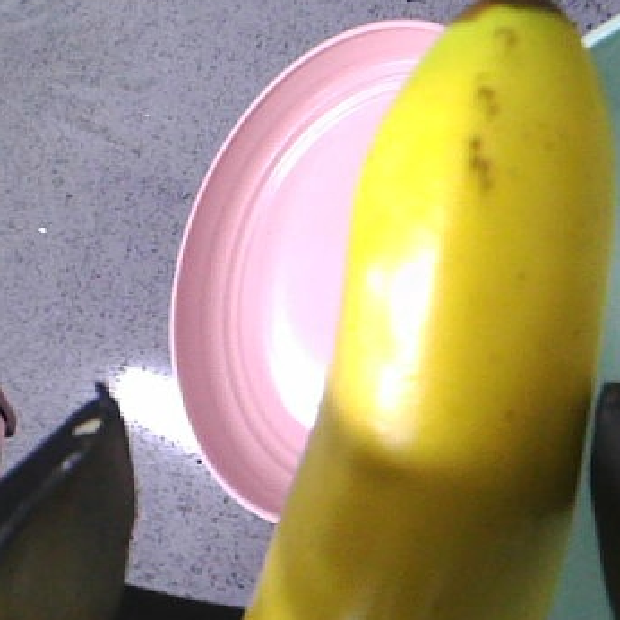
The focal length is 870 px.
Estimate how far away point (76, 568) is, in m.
0.091
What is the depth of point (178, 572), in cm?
39.0
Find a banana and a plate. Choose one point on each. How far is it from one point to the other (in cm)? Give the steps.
Banana: at (416, 549), depth ≈ 10.3 cm
Plate: at (264, 239), depth ≈ 41.1 cm
Offset across the image ≈ 5.4 cm
Depth offset = 41.1 - 10.3 = 30.8 cm
Straight-line distance = √(offset across the image² + depth offset²) = √(5.4² + 30.8²) = 31.3 cm
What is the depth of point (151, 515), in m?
0.416
